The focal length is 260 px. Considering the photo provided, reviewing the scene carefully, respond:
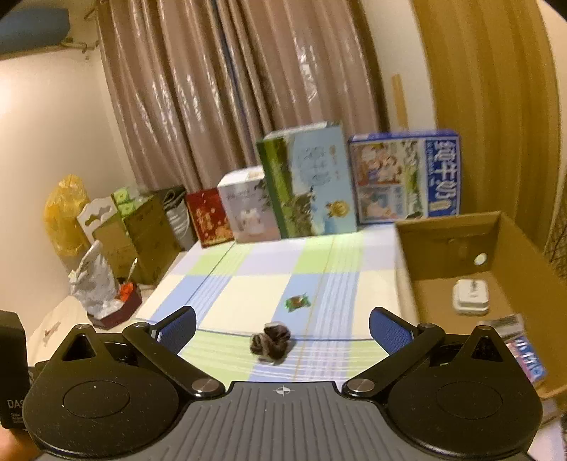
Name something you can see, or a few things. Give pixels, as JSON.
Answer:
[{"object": "hair tie", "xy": [271, 340]}]

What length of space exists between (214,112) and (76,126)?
3.630 feet

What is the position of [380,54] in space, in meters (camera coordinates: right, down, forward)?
(0.494, -0.951, 1.004)

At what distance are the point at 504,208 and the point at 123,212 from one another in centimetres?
184.7

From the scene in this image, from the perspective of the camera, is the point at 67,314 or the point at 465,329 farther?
the point at 67,314

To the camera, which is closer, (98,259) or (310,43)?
(98,259)

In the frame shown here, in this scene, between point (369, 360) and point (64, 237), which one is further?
point (64, 237)

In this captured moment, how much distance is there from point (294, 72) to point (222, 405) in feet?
5.196

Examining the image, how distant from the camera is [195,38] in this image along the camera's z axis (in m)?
1.222

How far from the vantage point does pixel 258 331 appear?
0.459m

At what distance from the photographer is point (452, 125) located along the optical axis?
0.556 meters

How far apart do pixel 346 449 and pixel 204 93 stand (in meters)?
1.782

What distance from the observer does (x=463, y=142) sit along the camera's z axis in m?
0.569

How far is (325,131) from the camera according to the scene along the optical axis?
546 millimetres

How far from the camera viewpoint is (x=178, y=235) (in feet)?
5.347

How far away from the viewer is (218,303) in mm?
552

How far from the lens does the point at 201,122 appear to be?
59.58 inches

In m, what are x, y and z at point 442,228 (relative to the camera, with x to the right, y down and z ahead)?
(0.272, -0.028, 0.390)
